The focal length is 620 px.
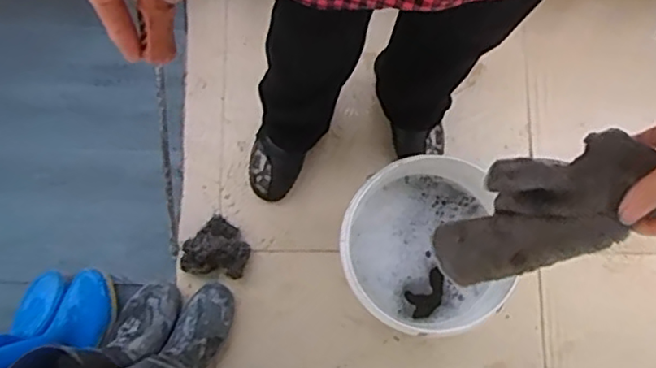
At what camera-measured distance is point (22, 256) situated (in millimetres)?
1131

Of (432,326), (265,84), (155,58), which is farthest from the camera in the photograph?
(265,84)

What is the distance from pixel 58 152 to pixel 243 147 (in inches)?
13.98

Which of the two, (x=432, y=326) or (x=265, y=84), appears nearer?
(x=432, y=326)

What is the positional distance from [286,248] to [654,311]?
71.7cm

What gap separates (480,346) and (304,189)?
17.51 inches

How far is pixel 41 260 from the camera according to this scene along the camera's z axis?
1142mm

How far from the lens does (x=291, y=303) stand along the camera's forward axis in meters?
1.178

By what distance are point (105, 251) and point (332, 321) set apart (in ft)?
1.488

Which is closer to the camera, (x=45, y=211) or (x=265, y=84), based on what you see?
(x=265, y=84)

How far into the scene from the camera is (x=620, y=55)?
1.261 meters

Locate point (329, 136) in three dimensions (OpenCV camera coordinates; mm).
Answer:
(3, -93, 1193)

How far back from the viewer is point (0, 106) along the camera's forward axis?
124.1 cm

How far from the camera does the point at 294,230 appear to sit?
1176mm

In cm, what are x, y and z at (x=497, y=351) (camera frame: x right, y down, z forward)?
(31.9, 31.6, 117.0)

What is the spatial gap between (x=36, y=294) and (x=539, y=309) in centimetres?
92.7

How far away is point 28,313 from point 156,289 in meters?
0.220

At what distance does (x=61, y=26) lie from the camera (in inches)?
50.97

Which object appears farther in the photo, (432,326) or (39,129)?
(39,129)

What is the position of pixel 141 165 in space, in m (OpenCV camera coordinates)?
(-0.373, -0.037, 1.233)

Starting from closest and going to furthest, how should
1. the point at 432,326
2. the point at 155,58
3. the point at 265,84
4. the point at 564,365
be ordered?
1. the point at 155,58
2. the point at 432,326
3. the point at 265,84
4. the point at 564,365

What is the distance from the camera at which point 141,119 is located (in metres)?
1.242

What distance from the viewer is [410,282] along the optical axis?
100.0 centimetres
